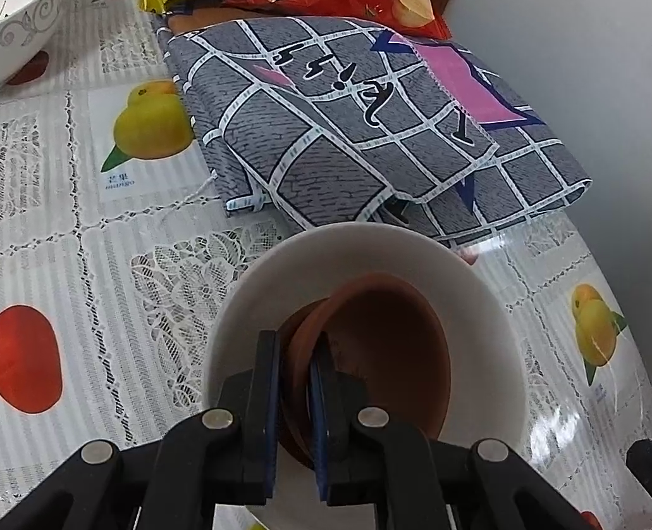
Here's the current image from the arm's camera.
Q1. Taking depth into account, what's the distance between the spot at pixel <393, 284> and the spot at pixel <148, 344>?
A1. The distance is about 0.109 meters.

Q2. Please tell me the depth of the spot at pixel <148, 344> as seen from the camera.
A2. The depth is 0.159 meters.

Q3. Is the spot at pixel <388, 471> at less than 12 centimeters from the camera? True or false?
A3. true

